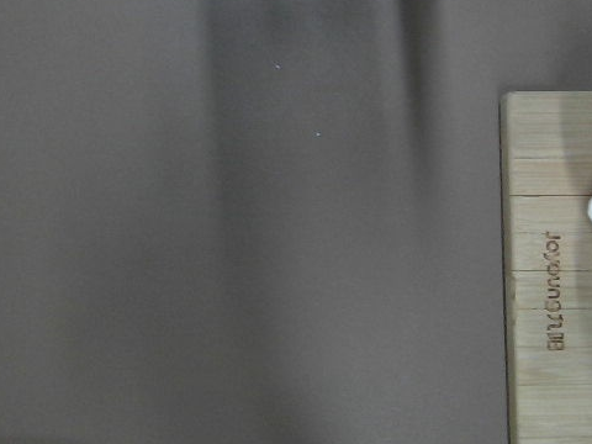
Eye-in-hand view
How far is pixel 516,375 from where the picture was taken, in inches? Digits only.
13.2

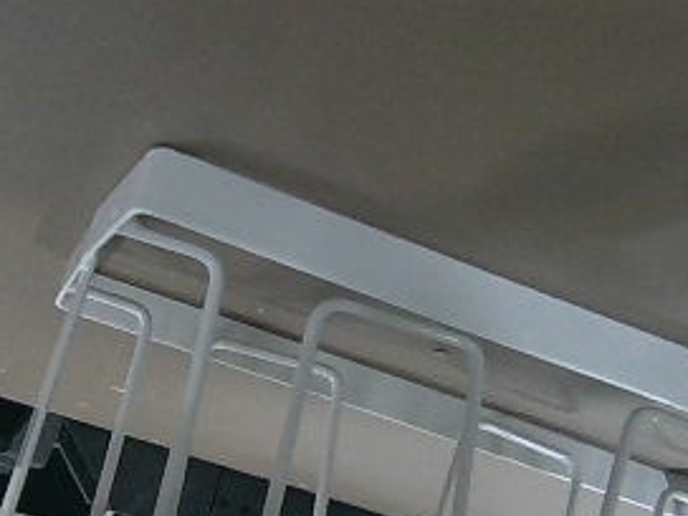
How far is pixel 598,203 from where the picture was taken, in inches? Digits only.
8.3

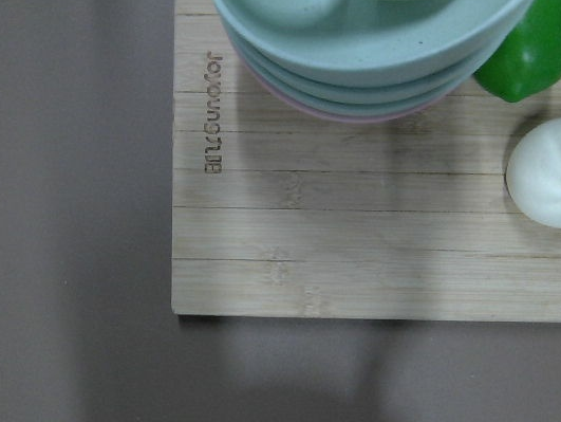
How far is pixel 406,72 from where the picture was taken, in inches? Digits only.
6.8

